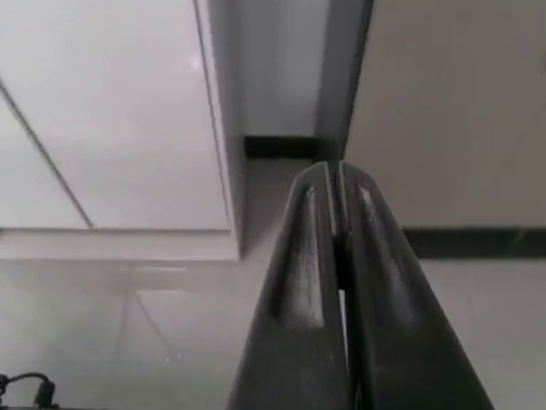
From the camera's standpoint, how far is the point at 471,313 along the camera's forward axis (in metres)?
1.063

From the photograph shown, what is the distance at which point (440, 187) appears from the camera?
40.05 inches

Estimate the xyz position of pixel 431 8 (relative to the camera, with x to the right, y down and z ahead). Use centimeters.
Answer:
(20.0, -24.8, 60.4)

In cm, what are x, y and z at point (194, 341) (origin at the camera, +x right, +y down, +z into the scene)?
(-16.1, 28.1, 101.7)

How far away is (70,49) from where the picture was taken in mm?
675

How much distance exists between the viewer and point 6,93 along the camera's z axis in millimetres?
756

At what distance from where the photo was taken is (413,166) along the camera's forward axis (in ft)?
3.119

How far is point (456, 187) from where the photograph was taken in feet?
3.344

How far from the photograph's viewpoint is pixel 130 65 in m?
0.701

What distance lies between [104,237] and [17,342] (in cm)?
26.3

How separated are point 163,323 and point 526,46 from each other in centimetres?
83.0

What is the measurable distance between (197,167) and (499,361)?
2.494ft

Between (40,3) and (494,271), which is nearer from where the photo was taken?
(40,3)

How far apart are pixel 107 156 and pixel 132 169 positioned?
0.171ft

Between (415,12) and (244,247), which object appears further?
(244,247)

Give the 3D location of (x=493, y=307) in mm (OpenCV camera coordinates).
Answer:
(495, 229, 1069)

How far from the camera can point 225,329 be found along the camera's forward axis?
1.025 meters

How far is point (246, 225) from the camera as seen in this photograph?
109.9cm

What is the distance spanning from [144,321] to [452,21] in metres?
0.802

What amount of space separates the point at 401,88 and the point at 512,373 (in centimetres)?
69.2

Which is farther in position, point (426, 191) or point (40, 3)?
point (426, 191)
